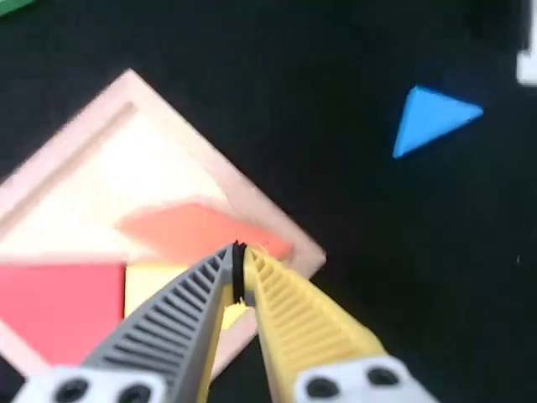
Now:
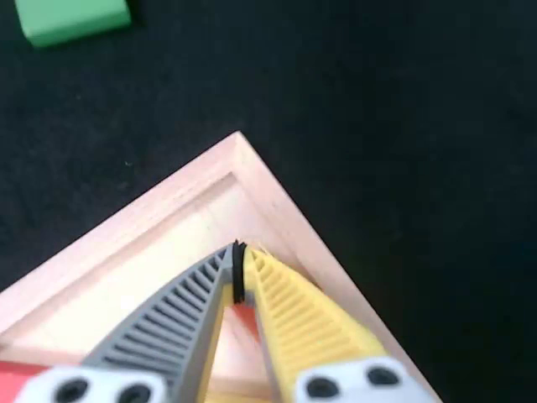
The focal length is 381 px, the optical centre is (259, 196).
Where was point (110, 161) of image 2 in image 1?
[42, 109]
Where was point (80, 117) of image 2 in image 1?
[14, 79]
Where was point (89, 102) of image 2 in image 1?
[19, 66]
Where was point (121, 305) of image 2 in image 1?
[68, 214]
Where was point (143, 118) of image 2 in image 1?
[62, 73]
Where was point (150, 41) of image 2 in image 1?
[59, 12]
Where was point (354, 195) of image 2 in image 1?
[236, 108]
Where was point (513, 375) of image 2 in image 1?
[378, 227]
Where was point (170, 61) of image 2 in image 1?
[77, 25]
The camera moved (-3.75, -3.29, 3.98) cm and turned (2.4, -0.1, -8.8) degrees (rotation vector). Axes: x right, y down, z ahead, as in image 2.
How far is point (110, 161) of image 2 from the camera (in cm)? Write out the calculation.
In image 1: (42, 109)
Lens distortion: small
Without the rotation = (42, 109) rotated by (-2.4, 0.1, 8.8) degrees = (60, 94)
Shift in y = 94 − 161 = -67 px
Pixels from centre = 94 − 196 = -102 px
Depth = (focal length × move down − pixels from centre × move ahead) ÷ shift = (381 × (-3.29) − (-102) × 3.98) ÷ (-67) = (-1253.49 − (-405.96)) ÷ (-67) = -847.53 ÷ (-67) = 12.6 cm
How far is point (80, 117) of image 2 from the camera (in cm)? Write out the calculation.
In image 1: (14, 79)
Lens distortion: small
Without the rotation = (14, 79) rotated by (-2.4, 0.1, 8.8) degrees = (38, 61)
Shift in y = 61 − 117 = -56 px
Pixels from centre = 61 − 196 = -135 px
Depth = (focal length × move down − pixels from centre × move ahead) ÷ shift = (381 × (-3.29) − (-135) × 3.98) ÷ (-56) = (-1253.49 − (-537.3)) ÷ (-56) = -716.19 ÷ (-56) = 12.8 cm
